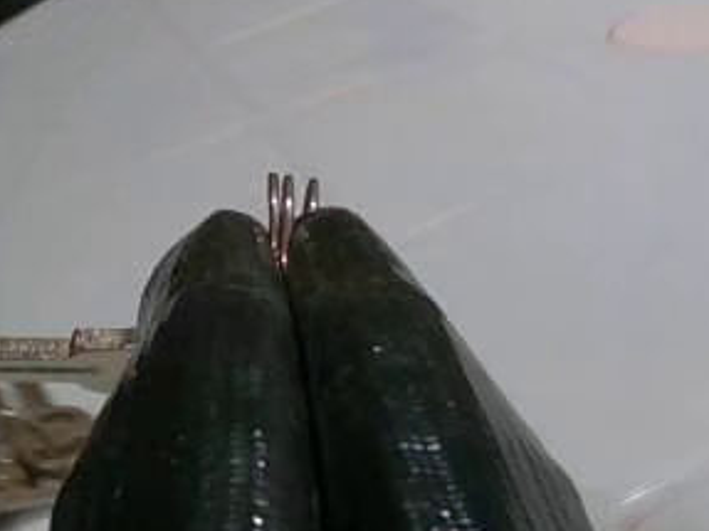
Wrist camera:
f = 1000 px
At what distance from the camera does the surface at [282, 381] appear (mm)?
roughly 69 millimeters
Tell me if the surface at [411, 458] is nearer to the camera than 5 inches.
yes
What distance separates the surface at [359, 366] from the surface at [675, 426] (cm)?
roughly 15.8 centimeters
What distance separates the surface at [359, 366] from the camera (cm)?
roughly 6.9 centimeters
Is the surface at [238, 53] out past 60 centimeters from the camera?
no
